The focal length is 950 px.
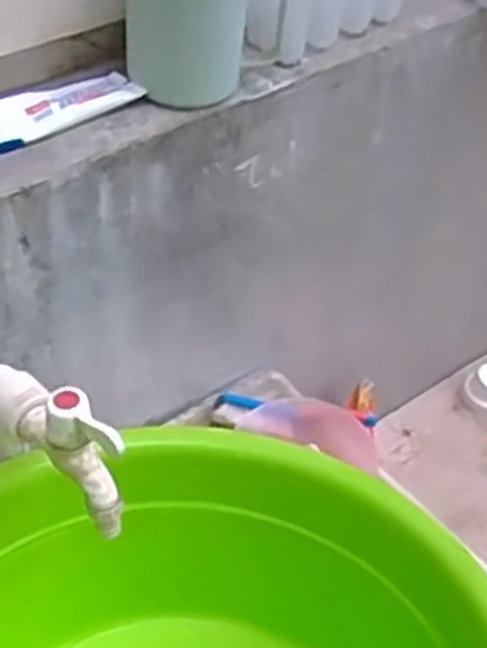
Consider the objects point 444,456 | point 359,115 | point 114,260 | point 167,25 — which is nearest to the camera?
point 167,25

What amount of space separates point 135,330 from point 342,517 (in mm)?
235

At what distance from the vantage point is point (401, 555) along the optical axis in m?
0.633

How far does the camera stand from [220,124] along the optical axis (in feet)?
2.284

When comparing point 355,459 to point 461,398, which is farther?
point 461,398

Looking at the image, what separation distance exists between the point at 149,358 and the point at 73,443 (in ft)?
0.836

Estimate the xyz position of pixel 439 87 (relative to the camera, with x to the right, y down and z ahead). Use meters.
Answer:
(0.183, -0.220, 0.882)

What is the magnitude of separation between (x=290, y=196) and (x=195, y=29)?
19.8 cm

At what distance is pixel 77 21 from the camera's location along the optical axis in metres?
0.666

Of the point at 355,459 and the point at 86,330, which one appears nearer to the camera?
the point at 86,330

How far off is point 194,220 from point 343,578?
0.956 feet

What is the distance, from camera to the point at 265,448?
26.27 inches

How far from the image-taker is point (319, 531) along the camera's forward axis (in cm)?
66.2

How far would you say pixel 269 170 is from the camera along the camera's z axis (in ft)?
2.512

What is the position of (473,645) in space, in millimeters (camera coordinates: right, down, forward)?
(146, 204, 593)

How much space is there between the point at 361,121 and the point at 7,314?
34.9cm

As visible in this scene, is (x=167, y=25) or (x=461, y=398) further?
(x=461, y=398)

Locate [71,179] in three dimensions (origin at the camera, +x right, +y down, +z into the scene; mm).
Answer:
(-113, -95, 632)

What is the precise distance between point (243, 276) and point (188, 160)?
0.153 m

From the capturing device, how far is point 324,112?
0.764 m

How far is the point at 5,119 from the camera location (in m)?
0.627

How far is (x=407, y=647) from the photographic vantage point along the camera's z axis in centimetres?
62.6

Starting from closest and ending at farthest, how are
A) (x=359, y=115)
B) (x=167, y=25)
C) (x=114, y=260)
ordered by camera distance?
(x=167, y=25) → (x=114, y=260) → (x=359, y=115)
